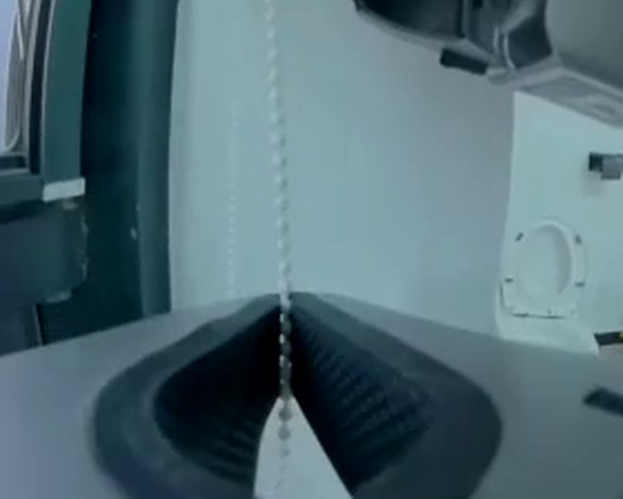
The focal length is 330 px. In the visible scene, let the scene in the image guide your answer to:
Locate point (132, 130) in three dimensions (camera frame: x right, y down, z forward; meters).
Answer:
(-0.116, -0.071, 0.189)

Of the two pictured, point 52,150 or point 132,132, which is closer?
point 52,150

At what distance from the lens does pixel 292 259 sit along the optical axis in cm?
23.7

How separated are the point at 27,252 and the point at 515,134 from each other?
1.022ft

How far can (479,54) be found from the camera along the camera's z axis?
0.334 feet

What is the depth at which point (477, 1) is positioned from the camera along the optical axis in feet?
0.287

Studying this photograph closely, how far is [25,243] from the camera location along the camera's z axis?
0.176m

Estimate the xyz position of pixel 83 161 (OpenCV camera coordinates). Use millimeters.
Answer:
(-161, -53, 202)

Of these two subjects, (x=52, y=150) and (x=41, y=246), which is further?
(x=41, y=246)

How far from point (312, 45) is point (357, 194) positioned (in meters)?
0.100

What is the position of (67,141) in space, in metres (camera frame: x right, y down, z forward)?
(-0.152, -0.058, 0.171)

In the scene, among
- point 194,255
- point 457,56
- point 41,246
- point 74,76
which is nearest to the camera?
point 457,56

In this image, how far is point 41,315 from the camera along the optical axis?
26.9cm

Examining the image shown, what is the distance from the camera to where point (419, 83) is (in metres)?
0.178

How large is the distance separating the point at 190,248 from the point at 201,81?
0.410 feet

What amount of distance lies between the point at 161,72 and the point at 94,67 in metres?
0.048

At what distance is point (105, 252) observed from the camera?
223 millimetres

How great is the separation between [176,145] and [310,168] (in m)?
0.100

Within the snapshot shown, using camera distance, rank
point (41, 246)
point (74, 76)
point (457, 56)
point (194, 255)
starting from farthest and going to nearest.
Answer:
point (194, 255), point (41, 246), point (74, 76), point (457, 56)

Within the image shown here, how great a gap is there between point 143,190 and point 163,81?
78 millimetres

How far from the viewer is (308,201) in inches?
8.63

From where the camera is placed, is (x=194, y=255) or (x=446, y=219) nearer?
(x=446, y=219)

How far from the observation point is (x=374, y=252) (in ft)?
0.730
